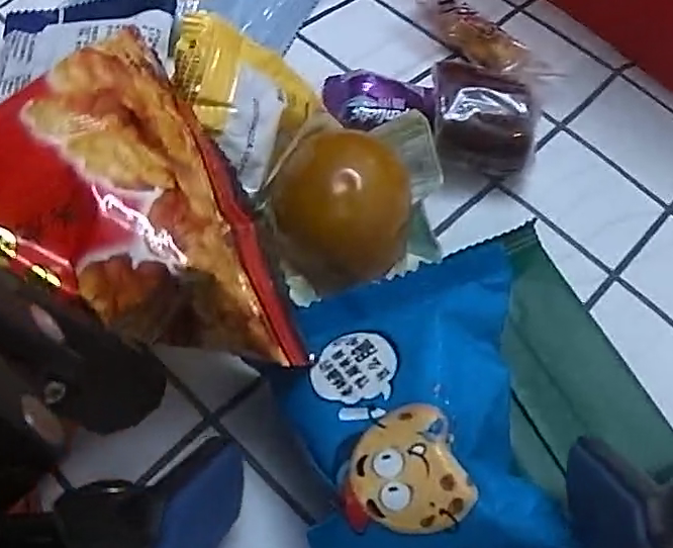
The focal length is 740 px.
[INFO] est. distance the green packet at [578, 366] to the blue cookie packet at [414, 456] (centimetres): 7.3
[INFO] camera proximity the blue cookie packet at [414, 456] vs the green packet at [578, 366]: blue cookie packet
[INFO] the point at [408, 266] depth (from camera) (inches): 7.7
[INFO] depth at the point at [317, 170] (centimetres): 19.5
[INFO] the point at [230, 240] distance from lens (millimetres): 159
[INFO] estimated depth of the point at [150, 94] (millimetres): 166
